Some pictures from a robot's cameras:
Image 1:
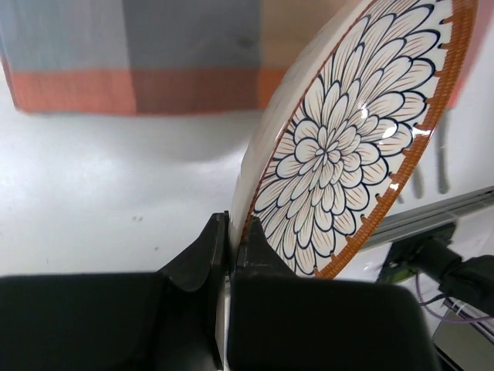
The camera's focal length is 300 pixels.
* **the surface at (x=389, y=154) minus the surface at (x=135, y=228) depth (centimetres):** -6.3
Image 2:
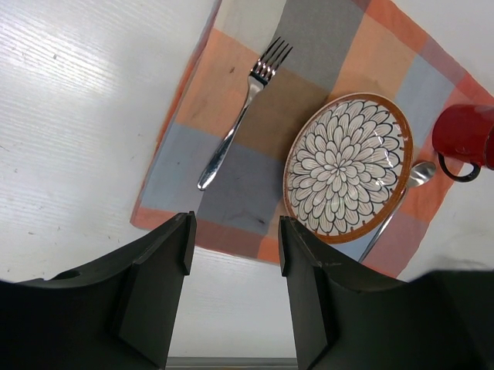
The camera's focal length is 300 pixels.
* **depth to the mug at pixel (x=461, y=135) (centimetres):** 43.2
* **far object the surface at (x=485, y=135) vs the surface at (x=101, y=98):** surface at (x=485, y=135)
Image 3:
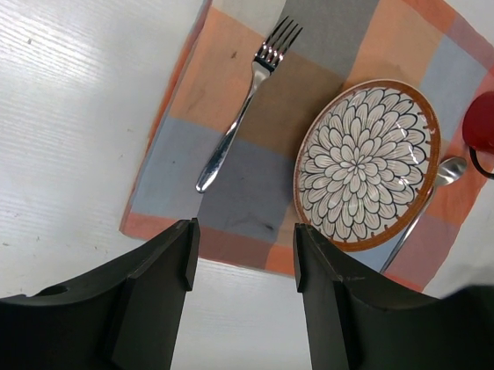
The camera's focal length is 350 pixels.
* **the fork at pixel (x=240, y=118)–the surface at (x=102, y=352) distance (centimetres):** 30.0
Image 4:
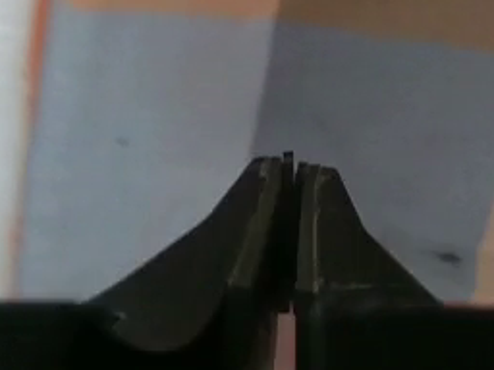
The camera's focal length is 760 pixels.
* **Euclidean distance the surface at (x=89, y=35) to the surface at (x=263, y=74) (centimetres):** 5.4
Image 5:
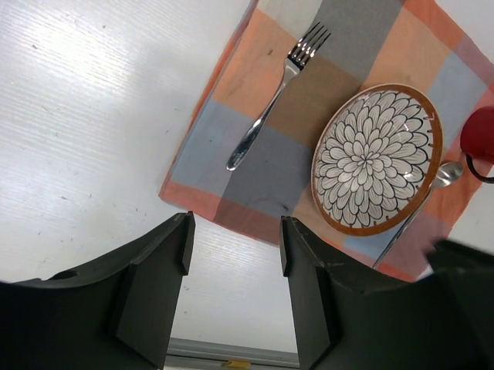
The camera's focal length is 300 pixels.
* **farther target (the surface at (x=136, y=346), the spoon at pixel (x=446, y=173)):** spoon at pixel (x=446, y=173)
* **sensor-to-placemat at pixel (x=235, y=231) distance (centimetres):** 39.2
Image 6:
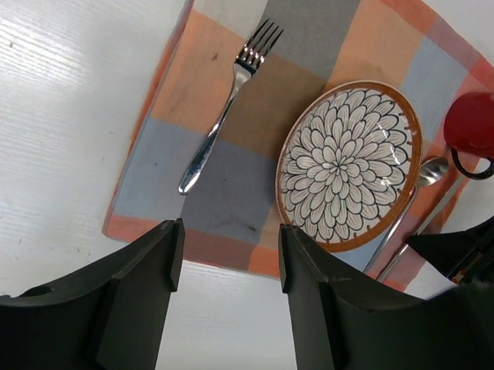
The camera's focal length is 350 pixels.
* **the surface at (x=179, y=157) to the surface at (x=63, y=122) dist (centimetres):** 10.8
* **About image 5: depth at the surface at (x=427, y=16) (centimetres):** 38.0
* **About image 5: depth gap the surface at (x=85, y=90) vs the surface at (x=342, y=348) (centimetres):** 23.2
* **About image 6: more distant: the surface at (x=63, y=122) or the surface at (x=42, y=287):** surface at (x=63, y=122)
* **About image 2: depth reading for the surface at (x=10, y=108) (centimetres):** 27.5
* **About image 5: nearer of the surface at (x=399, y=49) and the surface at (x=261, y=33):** surface at (x=261, y=33)
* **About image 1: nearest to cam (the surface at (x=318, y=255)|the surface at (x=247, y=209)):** surface at (x=247, y=209)
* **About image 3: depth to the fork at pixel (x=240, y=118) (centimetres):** 35.1
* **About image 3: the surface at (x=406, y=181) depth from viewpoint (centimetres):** 44.4
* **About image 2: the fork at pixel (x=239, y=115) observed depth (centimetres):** 34.7
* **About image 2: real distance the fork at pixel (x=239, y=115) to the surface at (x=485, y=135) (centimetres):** 32.9
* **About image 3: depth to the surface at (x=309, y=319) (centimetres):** 11.7
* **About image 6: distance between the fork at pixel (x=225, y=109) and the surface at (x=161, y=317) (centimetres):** 25.8
